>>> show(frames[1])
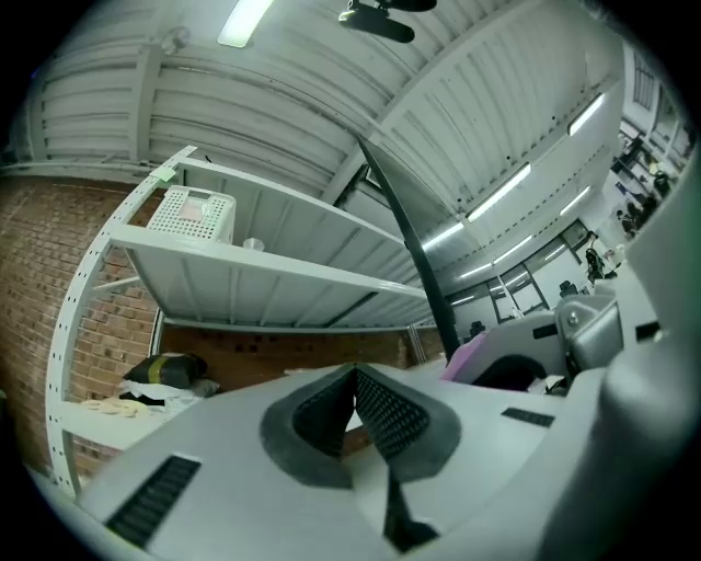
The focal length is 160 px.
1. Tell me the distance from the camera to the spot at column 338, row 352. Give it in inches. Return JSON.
{"answer_in": 45.2}
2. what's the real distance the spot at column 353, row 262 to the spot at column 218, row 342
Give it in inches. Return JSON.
{"answer_in": 38.0}
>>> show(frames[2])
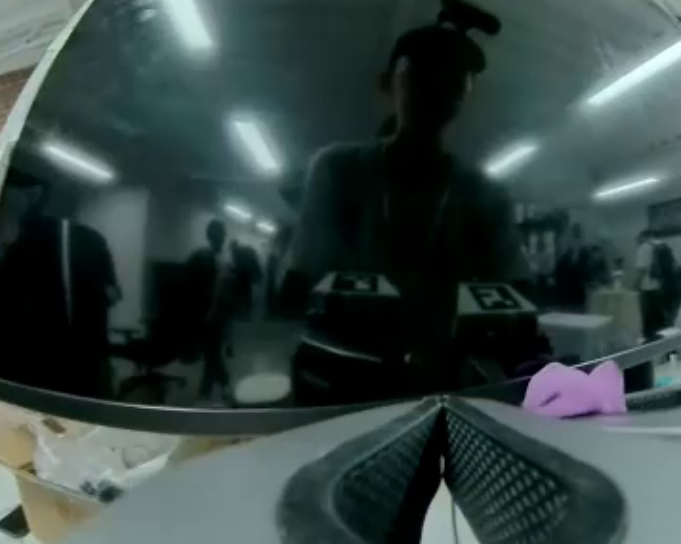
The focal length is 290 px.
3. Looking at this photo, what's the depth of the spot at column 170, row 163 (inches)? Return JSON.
{"answer_in": 8.5}
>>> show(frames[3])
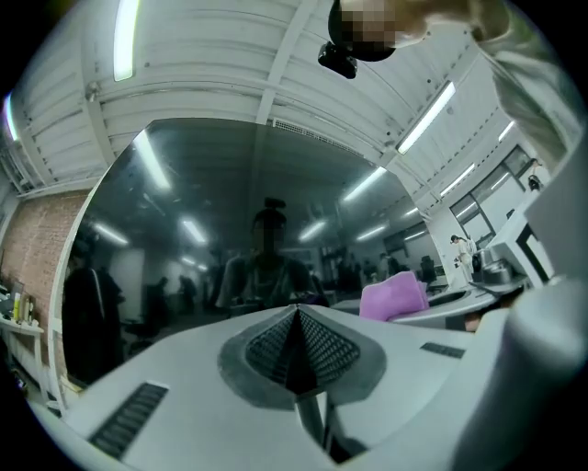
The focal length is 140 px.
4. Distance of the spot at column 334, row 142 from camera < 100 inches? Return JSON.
{"answer": true}
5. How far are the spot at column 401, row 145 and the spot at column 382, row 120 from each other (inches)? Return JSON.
{"answer_in": 17.1}
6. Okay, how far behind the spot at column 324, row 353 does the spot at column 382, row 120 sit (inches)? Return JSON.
{"answer_in": 48.0}
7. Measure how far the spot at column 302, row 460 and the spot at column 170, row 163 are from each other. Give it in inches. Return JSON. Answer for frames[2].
{"answer_in": 9.0}
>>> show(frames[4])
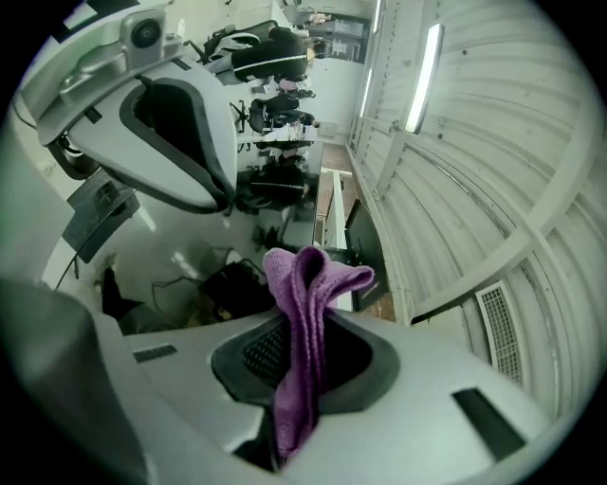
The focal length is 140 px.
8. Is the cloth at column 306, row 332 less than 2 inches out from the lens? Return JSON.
{"answer": false}
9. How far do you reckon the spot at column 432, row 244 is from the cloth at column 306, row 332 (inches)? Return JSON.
{"answer_in": 58.8}
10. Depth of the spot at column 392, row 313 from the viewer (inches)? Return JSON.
{"answer_in": 39.4}
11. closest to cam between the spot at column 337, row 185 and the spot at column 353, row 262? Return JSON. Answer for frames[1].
{"answer": "spot at column 353, row 262"}
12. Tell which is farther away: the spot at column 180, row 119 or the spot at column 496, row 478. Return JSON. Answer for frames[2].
{"answer": "spot at column 180, row 119"}
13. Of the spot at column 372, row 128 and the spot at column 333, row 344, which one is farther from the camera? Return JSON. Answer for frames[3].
{"answer": "spot at column 372, row 128"}
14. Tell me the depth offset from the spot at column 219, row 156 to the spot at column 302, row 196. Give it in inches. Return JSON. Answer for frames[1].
{"answer_in": -14.1}
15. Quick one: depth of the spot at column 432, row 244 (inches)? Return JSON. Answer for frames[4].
{"answer_in": 41.1}
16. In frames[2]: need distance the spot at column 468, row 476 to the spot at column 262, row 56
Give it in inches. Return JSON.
{"answer_in": 12.2}
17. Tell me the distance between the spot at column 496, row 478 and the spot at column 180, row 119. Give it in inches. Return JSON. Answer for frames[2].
{"answer_in": 11.6}
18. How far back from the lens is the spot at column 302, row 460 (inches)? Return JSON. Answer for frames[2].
{"answer_in": 2.9}
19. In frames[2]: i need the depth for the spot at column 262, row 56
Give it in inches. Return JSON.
{"answer_in": 8.6}
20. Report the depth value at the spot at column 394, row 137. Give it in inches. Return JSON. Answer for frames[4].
{"answer_in": 59.6}
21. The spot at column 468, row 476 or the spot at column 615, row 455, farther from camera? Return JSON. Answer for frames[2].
{"answer": "spot at column 468, row 476"}
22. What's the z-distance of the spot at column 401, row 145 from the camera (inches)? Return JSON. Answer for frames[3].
{"answer_in": 48.7}
